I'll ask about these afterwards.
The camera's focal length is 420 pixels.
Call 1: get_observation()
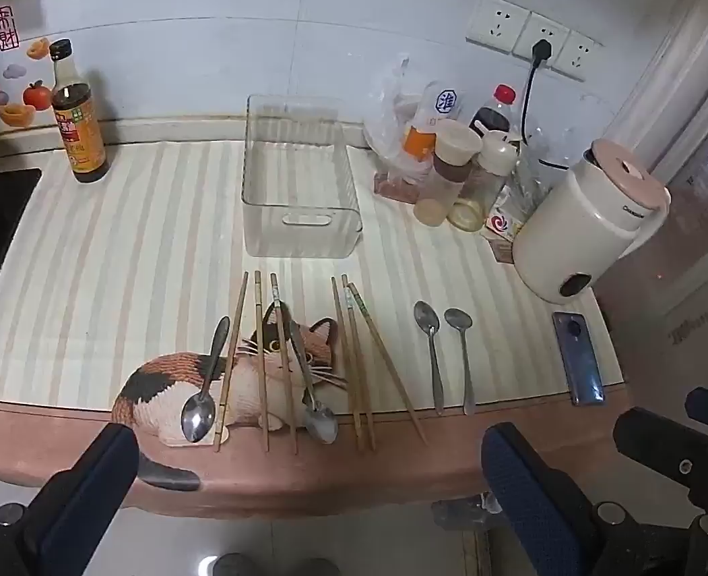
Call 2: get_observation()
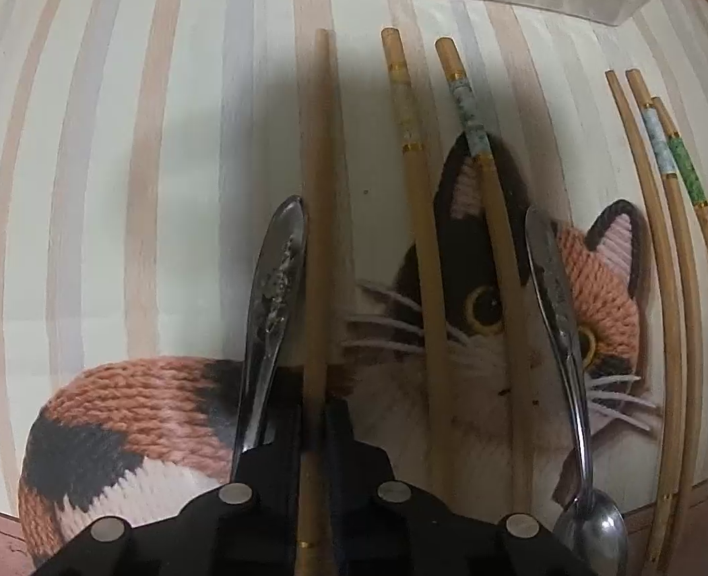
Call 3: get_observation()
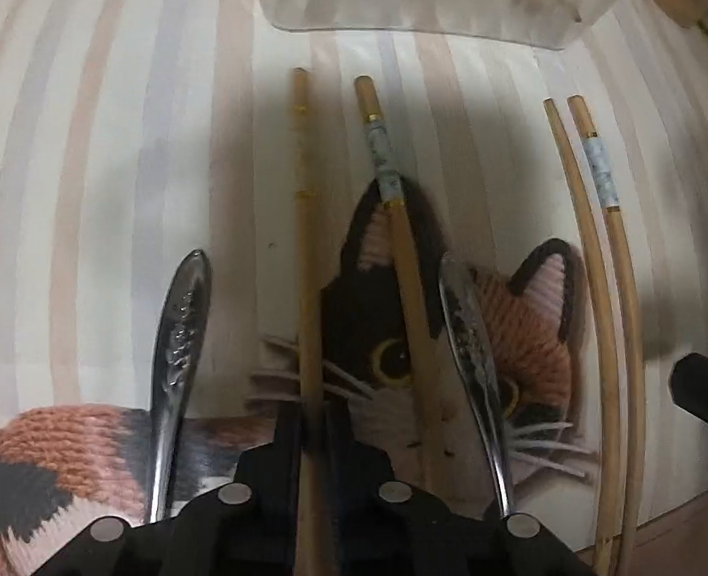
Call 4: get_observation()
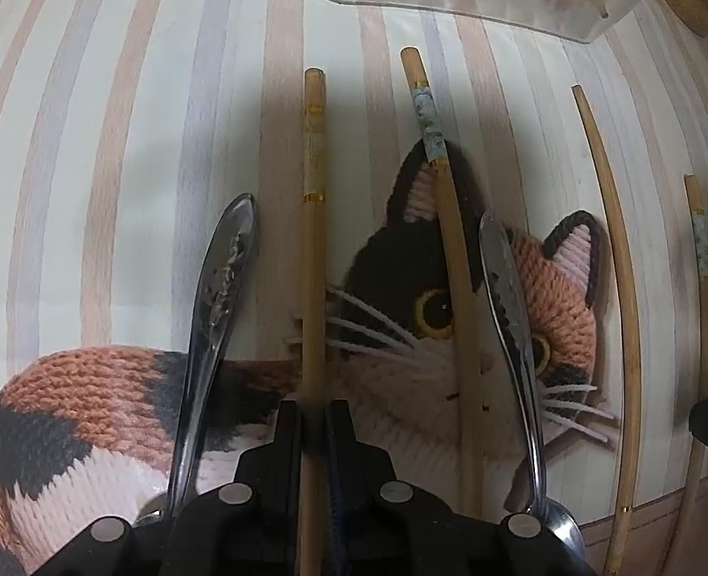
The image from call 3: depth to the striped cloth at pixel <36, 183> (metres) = 0.129
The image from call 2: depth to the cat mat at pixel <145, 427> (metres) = 0.124
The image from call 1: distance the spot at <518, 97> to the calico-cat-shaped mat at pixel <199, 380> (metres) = 0.704
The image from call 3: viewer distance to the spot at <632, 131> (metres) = 0.159
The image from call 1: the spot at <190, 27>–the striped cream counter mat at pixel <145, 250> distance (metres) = 0.342
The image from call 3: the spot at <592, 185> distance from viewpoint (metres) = 0.150
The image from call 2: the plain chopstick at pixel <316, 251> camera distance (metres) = 0.132
